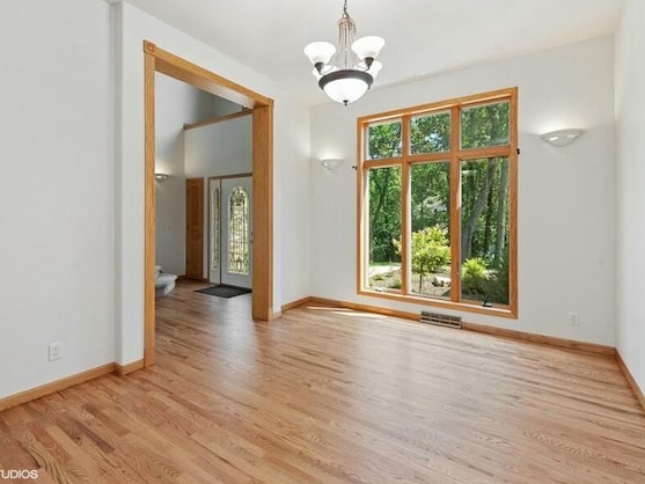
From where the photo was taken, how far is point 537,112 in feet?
12.4

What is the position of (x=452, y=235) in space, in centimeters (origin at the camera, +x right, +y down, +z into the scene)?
(157, -8, 436)

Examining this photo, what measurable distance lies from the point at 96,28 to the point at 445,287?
14.4ft

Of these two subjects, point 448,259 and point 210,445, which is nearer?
point 210,445

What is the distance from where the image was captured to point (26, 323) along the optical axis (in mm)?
2362

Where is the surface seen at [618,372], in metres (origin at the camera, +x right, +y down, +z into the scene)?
(2.50, 1.10, 3.09)

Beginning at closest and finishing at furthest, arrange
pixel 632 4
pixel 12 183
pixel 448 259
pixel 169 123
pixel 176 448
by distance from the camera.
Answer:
pixel 176 448 < pixel 12 183 < pixel 632 4 < pixel 448 259 < pixel 169 123

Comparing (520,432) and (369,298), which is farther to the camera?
(369,298)

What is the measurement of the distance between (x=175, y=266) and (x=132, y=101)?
5392mm

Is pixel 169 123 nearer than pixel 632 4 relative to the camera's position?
No

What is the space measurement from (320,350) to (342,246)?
1964 mm

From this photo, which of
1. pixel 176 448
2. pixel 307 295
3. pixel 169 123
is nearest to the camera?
pixel 176 448

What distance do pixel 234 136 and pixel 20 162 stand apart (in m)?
4.87

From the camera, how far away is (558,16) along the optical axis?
122 inches

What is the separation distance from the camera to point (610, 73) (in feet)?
11.3

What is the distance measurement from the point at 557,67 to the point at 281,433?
13.8 feet

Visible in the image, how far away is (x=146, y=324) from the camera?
3.01 metres

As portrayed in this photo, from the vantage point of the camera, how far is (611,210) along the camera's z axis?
3467mm

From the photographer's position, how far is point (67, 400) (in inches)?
95.1

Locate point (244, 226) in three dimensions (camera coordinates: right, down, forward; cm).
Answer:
(-151, -30, 680)

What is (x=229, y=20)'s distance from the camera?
3039 millimetres

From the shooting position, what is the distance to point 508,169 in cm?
401

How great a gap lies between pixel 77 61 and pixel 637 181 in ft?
13.9
